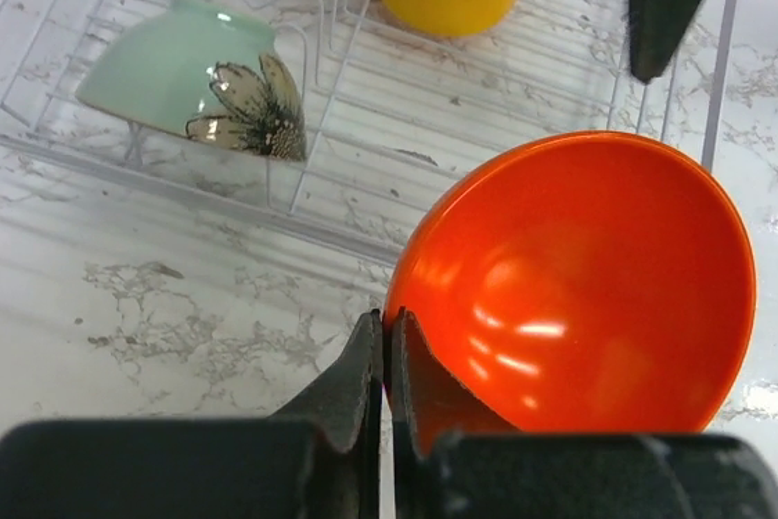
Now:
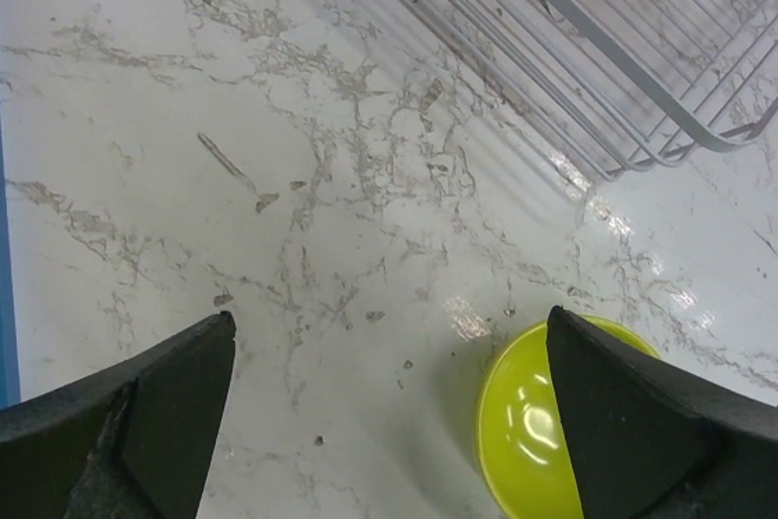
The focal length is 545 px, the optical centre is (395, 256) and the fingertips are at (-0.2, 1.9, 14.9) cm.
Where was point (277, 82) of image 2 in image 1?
[234, 384]
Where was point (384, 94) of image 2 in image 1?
[333, 340]
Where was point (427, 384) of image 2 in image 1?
out of view
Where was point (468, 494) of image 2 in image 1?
out of view
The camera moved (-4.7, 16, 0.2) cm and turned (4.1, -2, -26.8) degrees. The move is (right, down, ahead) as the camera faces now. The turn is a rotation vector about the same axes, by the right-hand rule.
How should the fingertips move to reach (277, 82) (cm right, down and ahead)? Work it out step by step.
In image 1: (234, 384)
Lens distortion: small
With the camera's turn undone = (234, 384) rotated by (-4.1, 2, 26.8) degrees = (202, 340)
Disparity in y = 340 − 82 = 258 px
Pixels from centre = 340 − 256 = 84 px
Depth = (focal length × move down − pixels from centre × move ahead) ÷ disparity = (545 × 16 − 84 × 0.2) ÷ 258 = (8720 − 16.8) ÷ 258 = 8703.2 ÷ 258 = 33.7 cm
Right of the camera = (x − centre x) × depth ÷ focal length = (277 − 395) × 33.7 ÷ 545 = -7.3 cm
Down from the camera = (y − centre y) × depth ÷ focal length = (82 − 256) × 33.7 ÷ 545 = -10.8 cm
Offset = (right, down, depth) − fingertips = (-7.3, -10.8, 33.7) − (-0.2, 1.9, 14.9) = (-7.1, -12.7, 18.8) cm
Between the fingers? no
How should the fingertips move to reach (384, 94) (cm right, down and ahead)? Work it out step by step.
In image 1: (333, 340)
Lens distortion: small
With the camera's turn undone = (333, 340) rotated by (-4.1, 2, 26.8) degrees = (311, 345)
Disparity in y = 345 − 94 = 251 px
Pixels from centre = 345 − 256 = 89 px
Depth = (focal length × move down − pixels from centre × move ahead) ÷ disparity = (545 × 16 − 89 × 0.2) ÷ 251 = (8720 − 17.8) ÷ 251 = 8702.2 ÷ 251 = 34.7 cm
Right of the camera = (x − centre x) × depth ÷ focal length = (384 − 395) × 34.7 ÷ 545 = -0.7 cm
Down from the camera = (y − centre y) × depth ÷ focal length = (94 − 256) × 34.7 ÷ 545 = -10.3 cm
Offset = (right, down, depth) − fingertips = (-0.7, -10.3, 34.7) − (-0.2, 1.9, 14.9) = (-0.5, -12.2, 19.8) cm
Between the fingers? no
